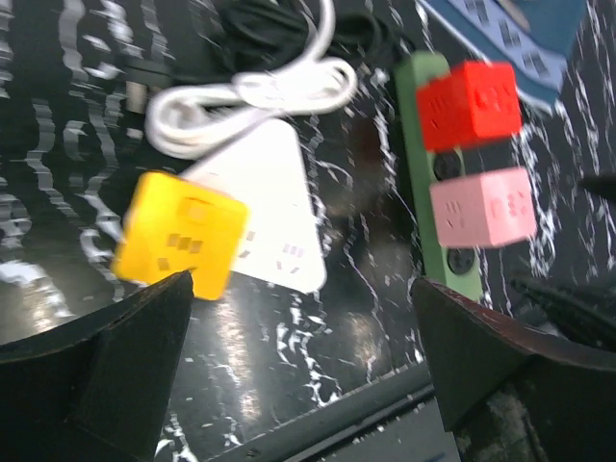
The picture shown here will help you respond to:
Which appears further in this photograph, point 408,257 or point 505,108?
point 408,257

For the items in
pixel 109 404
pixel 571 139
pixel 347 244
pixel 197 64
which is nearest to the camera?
pixel 109 404

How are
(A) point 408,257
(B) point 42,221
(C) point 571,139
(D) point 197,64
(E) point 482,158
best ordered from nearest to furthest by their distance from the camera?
(B) point 42,221
(D) point 197,64
(A) point 408,257
(E) point 482,158
(C) point 571,139

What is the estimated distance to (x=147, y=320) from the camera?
10.6cm

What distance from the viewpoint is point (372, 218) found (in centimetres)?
36.1

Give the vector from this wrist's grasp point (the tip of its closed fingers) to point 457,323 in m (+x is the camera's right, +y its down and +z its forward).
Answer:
(0.044, 0.006, -0.043)

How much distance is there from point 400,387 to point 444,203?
0.615 feet

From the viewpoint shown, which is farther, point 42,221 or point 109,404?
point 42,221

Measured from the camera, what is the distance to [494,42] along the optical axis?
43.7 cm

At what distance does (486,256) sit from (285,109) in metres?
0.284

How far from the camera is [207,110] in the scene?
0.277 m

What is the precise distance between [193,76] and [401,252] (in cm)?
24.5

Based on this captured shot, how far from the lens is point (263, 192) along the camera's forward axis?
27.4 cm

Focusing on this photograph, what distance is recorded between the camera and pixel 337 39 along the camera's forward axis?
0.323 m

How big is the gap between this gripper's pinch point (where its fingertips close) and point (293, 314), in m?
0.183

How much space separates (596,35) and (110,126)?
2.117ft

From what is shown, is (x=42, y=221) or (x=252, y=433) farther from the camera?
(x=252, y=433)

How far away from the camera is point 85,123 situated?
0.264 m

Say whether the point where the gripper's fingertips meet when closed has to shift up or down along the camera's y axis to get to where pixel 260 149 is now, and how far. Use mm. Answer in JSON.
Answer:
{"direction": "up", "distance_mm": 81}

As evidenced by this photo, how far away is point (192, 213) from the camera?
20.0 cm

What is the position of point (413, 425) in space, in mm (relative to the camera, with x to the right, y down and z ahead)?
(104, 191, 371)

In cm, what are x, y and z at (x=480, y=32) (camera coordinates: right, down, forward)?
(19.8, -23.4, 42.9)

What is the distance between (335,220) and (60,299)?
222 mm

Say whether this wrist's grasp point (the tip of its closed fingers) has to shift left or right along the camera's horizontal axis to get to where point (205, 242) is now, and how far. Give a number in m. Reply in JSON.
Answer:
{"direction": "left", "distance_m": 0.055}

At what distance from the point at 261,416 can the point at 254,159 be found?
0.209 metres

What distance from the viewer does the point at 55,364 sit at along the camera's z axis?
67 millimetres

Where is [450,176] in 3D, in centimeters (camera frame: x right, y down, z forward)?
(13.8, -5.6, 36.5)
